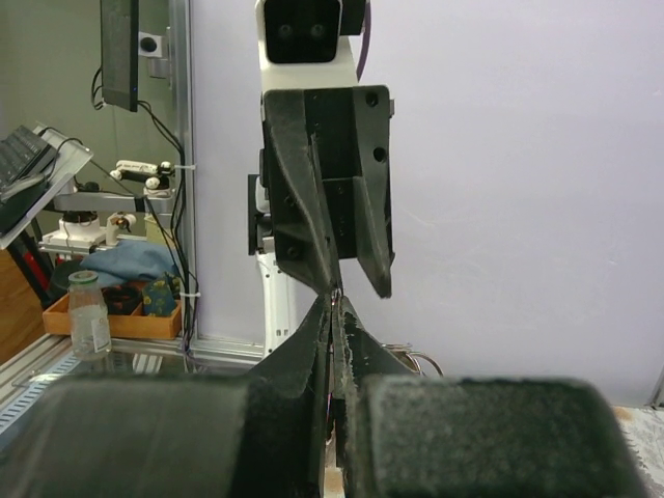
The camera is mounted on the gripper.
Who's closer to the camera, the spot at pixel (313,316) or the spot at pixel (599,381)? The spot at pixel (313,316) is the nearer one.
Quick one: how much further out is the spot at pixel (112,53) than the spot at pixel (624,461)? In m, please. Estimated 0.582 metres.
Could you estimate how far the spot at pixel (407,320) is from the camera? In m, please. 0.842 metres or so.
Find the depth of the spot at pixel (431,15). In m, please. About 0.663 metres from the camera.
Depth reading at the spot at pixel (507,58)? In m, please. Somewhere near 0.675 metres.
